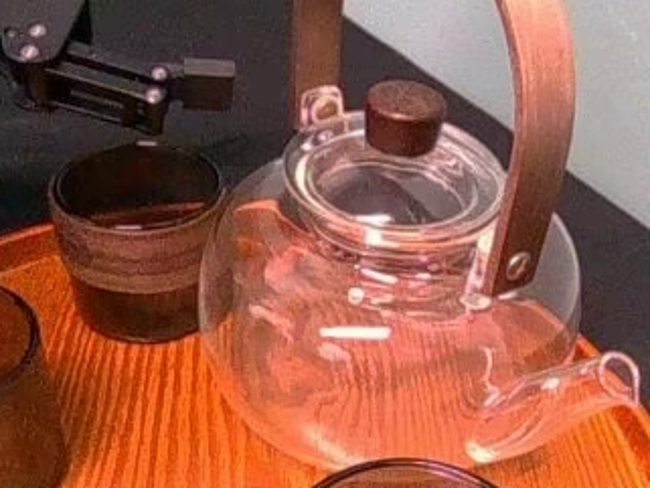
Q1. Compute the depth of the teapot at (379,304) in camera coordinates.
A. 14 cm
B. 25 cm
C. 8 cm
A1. B

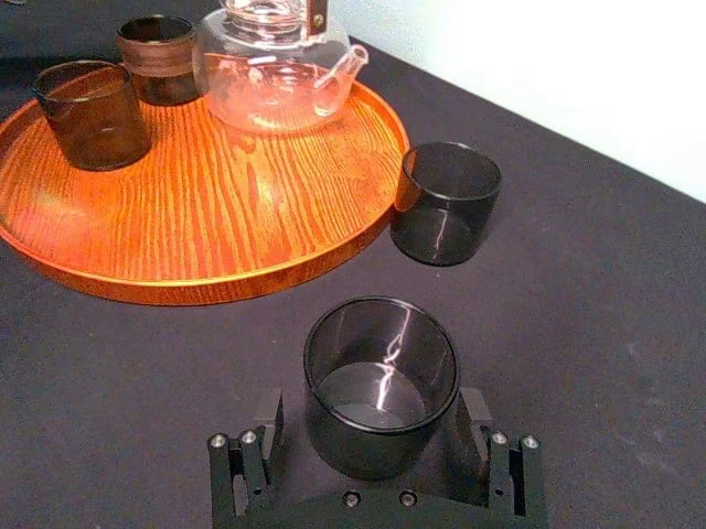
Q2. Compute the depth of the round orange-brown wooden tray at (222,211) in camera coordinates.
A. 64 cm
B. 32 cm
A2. B

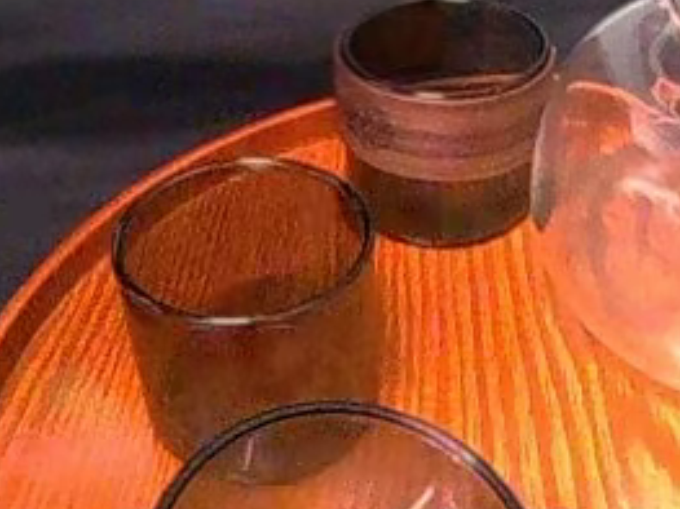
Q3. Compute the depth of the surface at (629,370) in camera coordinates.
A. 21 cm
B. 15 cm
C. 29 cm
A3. C

